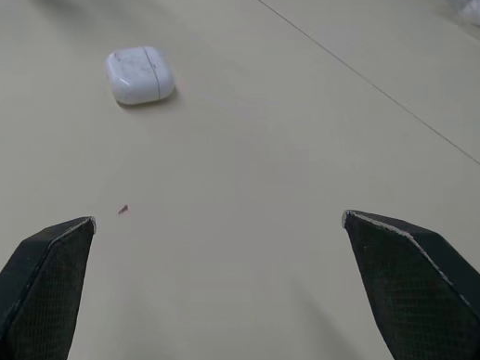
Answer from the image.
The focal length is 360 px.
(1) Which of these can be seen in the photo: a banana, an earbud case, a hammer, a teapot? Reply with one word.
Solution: Case
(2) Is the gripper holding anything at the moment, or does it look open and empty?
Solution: Open and empty
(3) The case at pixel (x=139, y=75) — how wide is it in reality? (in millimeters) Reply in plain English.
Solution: Roughly 43 mm.
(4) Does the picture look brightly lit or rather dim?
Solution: Rather dim and soft
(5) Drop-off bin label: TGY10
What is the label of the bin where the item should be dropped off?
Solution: The item should go in the bin labelled TGY10.
